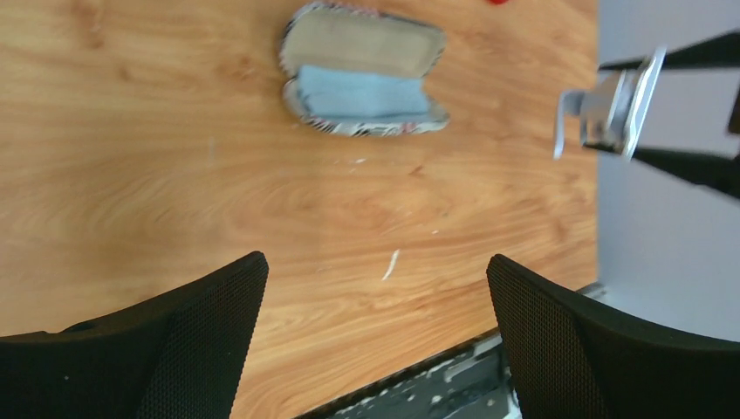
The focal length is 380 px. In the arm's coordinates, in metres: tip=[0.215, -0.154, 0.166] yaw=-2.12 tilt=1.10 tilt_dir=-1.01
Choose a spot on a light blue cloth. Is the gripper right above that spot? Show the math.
Light blue cloth: pixel (343, 95)
Where the gripper would land: (230, 244)
Offset right in the picture ≈ 0.080 m
Offset up in the picture ≈ 0.124 m
Picture right, in the arm's axes = (cos(yaw), sin(yaw)) = (cos(-2.12), sin(-2.12)) = (-0.522, -0.853)
Picture up, in the arm's axes = (-sin(yaw), cos(yaw)) = (0.853, -0.522)
Move = offset right × picture right + offset up × picture up = 0.080 × (-0.522, -0.853) + 0.124 × (0.853, -0.522) = (0.064, -0.133) m
Target = tip + move = (0.215, -0.154) + (0.064, -0.133) = (0.279, -0.287) m
Length of the move = √(0.064² + (-0.133)²) = 0.148 m
Lined up (within 0.02 m)? 0.148 ≥ 0.02, so no
